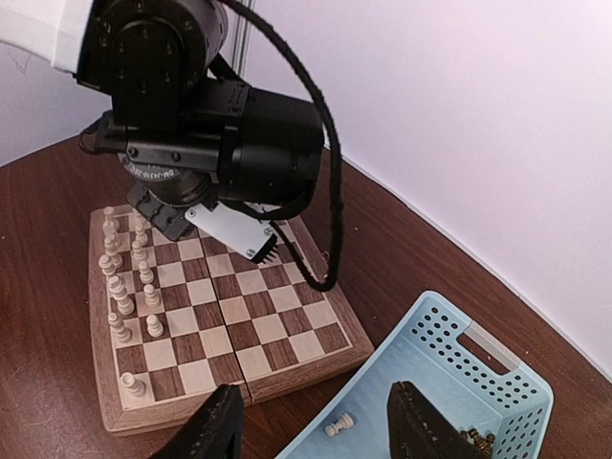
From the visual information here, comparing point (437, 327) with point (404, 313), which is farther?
point (404, 313)

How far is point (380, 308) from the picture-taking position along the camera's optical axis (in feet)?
1.33

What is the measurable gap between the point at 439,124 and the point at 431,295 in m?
0.32

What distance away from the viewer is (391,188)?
2.043 ft

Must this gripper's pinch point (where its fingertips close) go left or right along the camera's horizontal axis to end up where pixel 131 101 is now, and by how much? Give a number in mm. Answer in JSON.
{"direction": "left", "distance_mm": 91}

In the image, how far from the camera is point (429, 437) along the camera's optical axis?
0.06 m

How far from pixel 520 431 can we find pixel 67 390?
48.7 centimetres

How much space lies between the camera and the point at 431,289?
17.71 inches

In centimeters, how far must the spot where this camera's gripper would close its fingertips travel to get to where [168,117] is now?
14.2

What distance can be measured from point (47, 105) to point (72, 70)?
0.53 metres

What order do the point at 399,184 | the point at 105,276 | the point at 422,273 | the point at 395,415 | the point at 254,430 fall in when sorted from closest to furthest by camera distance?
the point at 395,415 → the point at 254,430 → the point at 105,276 → the point at 422,273 → the point at 399,184

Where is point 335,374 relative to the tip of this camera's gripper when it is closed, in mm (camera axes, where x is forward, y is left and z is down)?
(223, -24, 99)

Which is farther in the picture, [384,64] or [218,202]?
[384,64]

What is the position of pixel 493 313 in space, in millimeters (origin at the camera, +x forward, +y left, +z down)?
(442, -287, 135)

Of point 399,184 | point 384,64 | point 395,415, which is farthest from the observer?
point 399,184

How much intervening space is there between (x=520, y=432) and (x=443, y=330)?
0.16 metres

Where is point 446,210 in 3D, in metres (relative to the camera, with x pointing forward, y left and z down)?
(0.559, -0.247, -0.029)

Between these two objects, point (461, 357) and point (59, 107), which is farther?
point (59, 107)

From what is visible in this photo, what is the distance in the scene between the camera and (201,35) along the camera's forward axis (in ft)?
0.40

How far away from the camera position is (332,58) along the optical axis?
59.0 cm

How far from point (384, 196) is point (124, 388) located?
50.5 cm

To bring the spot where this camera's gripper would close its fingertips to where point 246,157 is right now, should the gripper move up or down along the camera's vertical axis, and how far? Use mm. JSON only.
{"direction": "up", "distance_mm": 95}

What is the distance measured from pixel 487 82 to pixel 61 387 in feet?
2.23

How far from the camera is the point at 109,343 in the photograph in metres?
0.27

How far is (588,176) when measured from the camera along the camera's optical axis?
358 mm

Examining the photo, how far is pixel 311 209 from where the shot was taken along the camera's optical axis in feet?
1.67

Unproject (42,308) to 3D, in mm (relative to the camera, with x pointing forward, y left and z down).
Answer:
(283, 317, 96)
